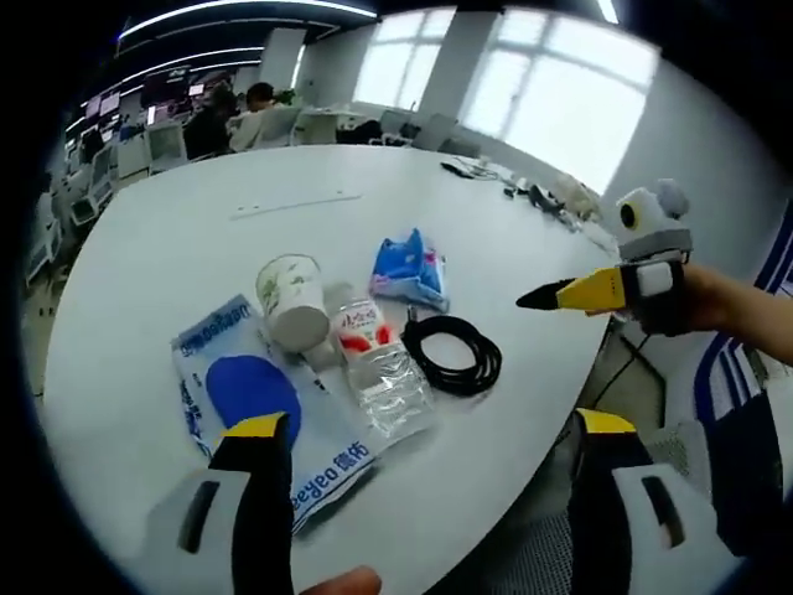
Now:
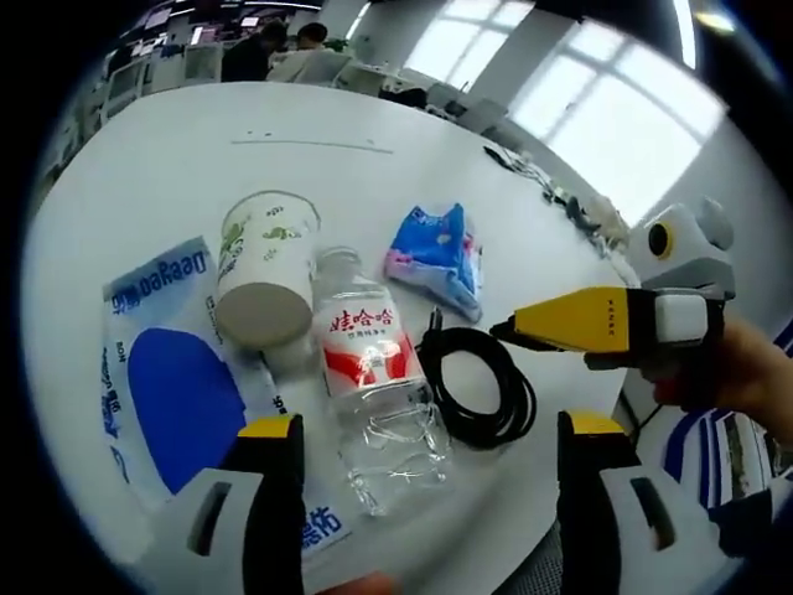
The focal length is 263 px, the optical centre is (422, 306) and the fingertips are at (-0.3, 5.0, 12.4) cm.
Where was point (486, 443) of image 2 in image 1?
[469, 393]
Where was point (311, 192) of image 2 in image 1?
[307, 247]
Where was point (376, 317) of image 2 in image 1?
[366, 315]
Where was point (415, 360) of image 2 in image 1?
[401, 343]
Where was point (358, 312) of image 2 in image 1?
[355, 314]
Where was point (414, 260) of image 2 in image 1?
[389, 278]
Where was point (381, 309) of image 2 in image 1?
[368, 310]
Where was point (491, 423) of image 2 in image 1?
[472, 377]
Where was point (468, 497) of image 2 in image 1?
[460, 429]
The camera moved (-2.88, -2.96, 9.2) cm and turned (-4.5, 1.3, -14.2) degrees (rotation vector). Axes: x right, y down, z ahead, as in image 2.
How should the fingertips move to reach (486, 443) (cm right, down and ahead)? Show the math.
In image 1: (469, 393)
Lens distortion: too large to triangulate
Depth ≈ 17.5 cm
Right of the camera ≈ 4.8 cm
Down from the camera ≈ 10.3 cm
From the fingertips = (right, down, depth) - fingertips = (4.8, 10.3, 17.5) - (-0.3, 5.0, 12.4) = (5.1, 5.3, 5.1) cm
Between the fingers? no
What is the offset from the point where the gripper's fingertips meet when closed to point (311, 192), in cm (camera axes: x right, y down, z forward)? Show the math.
In image 1: (307, 247)
Lens distortion: too large to triangulate
Depth ≈ 26.1 cm
Right of the camera ≈ -12.7 cm
Down from the camera ≈ -12.9 cm
From the fingertips = (right, down, depth) - fingertips = (-12.7, -12.9, 26.1) - (-0.3, 5.0, 12.4) = (-12.4, -17.9, 13.7) cm
Between the fingers? no
